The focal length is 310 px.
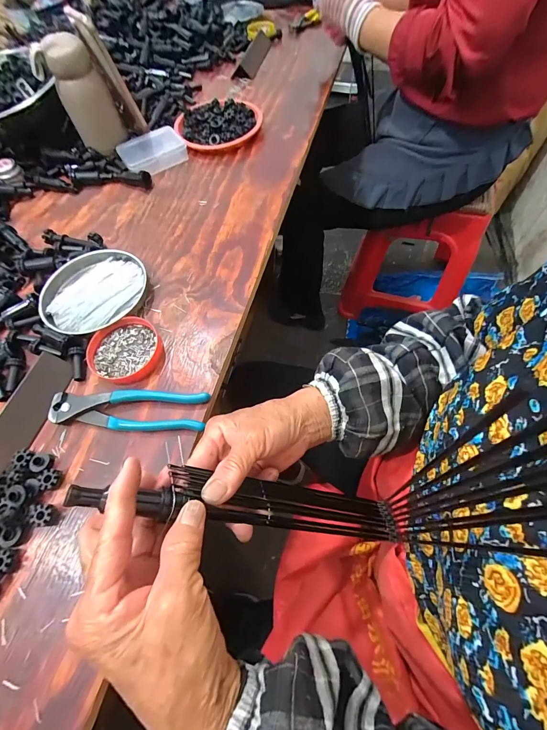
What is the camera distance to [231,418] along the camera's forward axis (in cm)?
27.8

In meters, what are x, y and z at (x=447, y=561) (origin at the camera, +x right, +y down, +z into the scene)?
(0.116, 0.131, 0.209)

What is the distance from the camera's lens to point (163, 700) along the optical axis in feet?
0.500

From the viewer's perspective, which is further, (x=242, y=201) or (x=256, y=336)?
(x=256, y=336)

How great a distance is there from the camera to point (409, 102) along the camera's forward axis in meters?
0.661

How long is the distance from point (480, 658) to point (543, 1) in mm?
774

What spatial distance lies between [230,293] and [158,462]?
21.6 cm

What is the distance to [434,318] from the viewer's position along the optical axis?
1.021 feet

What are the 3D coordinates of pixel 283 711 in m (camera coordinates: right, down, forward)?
(0.005, 0.183, 0.165)

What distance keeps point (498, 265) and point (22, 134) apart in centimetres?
157.6

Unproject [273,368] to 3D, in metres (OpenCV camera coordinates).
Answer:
(0.000, 0.007, 0.611)

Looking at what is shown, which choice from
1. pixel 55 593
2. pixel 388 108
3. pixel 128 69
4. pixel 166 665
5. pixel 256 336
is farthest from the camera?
pixel 256 336

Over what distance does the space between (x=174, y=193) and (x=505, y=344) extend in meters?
0.517

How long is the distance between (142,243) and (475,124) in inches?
26.07

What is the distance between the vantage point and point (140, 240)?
461mm

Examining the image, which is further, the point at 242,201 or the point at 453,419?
the point at 242,201

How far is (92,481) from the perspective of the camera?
304mm

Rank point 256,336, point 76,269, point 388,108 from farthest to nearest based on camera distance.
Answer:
1. point 256,336
2. point 388,108
3. point 76,269

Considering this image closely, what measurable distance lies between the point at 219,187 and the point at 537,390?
499mm

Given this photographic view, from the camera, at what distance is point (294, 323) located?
4.237ft

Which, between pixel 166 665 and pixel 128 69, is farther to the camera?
pixel 128 69

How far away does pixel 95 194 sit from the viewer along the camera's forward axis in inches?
20.49

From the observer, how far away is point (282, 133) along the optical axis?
0.567m
